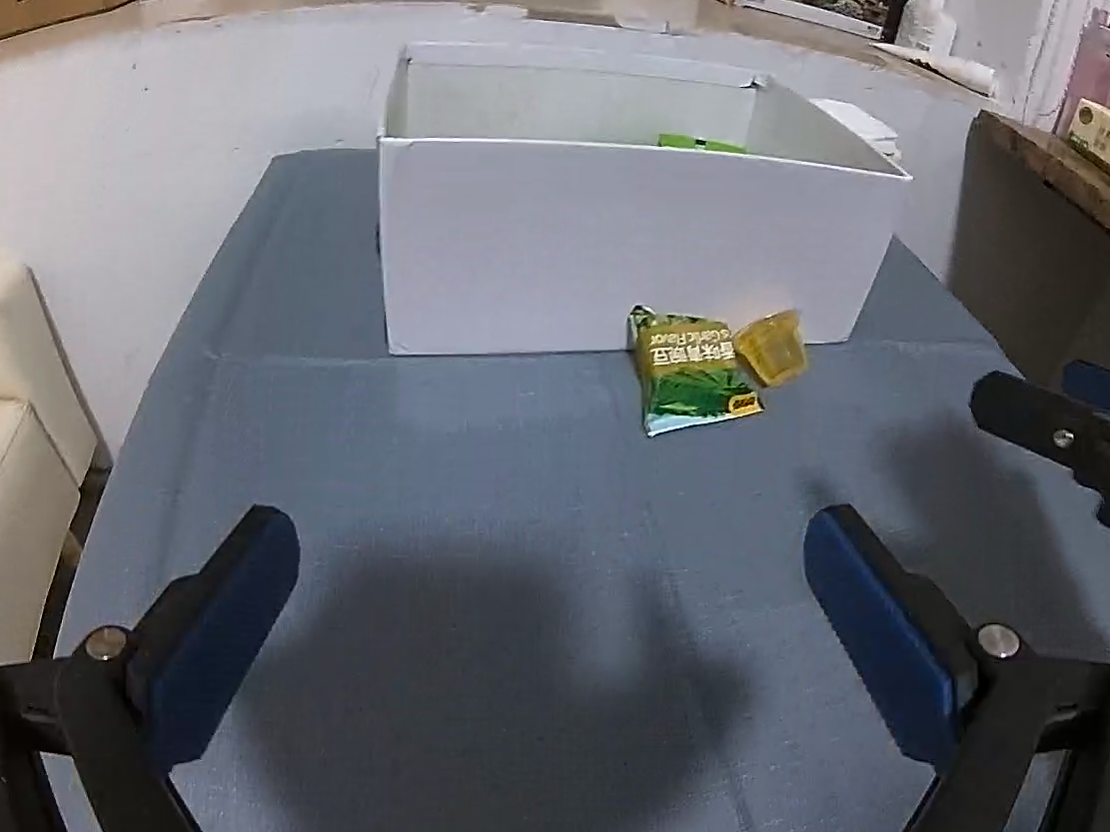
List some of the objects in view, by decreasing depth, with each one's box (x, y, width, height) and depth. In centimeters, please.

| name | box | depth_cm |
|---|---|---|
| green snack packet | [629, 306, 133, 130] | 30.4 |
| white foam box | [379, 43, 531, 312] | 27.1 |

